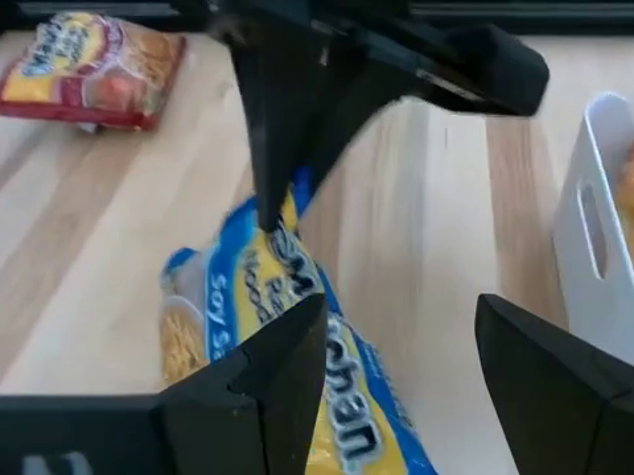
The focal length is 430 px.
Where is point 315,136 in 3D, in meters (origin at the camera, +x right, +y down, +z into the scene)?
(0.000, -0.036, 0.155)

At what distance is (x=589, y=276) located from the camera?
186mm

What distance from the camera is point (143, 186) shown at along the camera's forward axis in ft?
1.046

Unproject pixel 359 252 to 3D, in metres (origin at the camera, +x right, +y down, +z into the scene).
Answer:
(0.027, 0.009, 0.259)

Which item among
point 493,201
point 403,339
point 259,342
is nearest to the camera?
point 259,342

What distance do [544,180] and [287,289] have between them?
21.2cm

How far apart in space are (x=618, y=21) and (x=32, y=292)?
503 millimetres

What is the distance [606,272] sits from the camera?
163 mm

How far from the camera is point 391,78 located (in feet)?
0.500

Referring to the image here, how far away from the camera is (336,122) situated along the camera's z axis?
0.155 meters

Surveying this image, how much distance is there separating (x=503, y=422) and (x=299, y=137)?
0.365 ft

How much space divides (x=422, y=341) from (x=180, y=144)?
237 mm

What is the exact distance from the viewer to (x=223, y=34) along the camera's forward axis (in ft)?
0.500

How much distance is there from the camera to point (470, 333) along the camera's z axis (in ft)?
0.716

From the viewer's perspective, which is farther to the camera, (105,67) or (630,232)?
(105,67)

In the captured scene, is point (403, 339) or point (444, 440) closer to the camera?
point (444, 440)

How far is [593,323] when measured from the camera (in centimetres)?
18.1

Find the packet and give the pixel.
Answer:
(252, 326)
